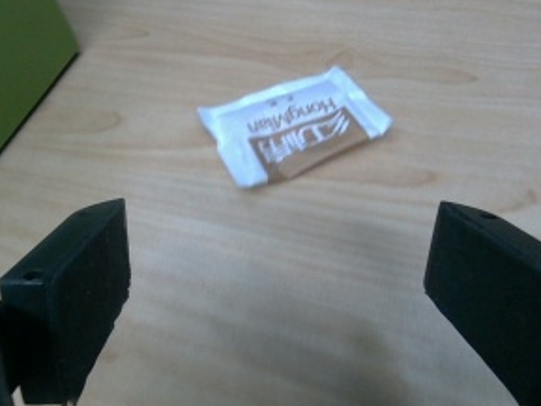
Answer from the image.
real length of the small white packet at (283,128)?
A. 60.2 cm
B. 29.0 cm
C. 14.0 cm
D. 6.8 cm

D

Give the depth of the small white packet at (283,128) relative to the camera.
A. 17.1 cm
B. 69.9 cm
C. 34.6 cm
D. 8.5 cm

A

